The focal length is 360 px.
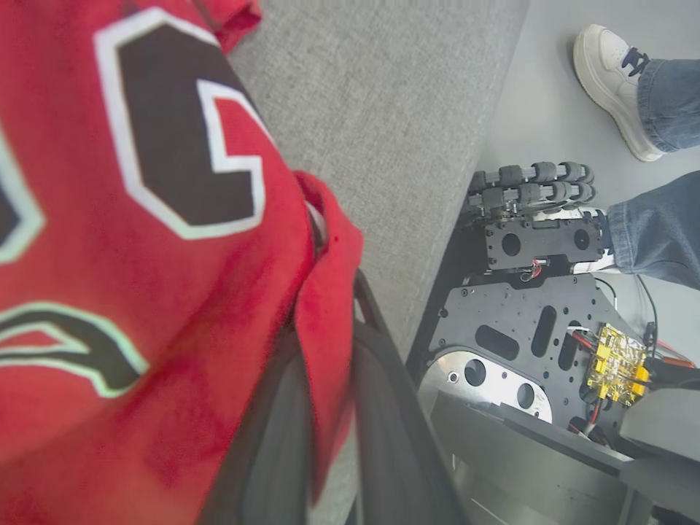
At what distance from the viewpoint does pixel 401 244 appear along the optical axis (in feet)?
0.480

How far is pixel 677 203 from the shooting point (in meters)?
0.470

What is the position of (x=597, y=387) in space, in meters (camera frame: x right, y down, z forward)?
(0.309, 0.157, 0.439)

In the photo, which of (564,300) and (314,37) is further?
(564,300)

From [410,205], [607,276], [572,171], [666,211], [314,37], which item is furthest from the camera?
[607,276]

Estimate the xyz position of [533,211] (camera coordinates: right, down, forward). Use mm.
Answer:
(212, -59, 406)

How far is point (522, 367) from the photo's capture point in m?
0.413

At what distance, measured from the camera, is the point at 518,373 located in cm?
40.9

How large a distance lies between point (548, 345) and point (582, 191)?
18.5 centimetres

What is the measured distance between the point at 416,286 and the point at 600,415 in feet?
1.479

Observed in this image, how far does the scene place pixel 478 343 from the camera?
15.74 inches

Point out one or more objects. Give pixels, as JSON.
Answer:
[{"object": "garment", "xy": [101, 254]}]

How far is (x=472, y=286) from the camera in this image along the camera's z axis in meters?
0.403

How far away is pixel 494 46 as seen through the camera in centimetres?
15.5

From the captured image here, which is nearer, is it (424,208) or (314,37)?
(314,37)

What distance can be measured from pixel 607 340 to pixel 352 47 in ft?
1.616

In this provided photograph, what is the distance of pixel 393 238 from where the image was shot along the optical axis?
14.5 cm

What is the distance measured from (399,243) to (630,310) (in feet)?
2.147
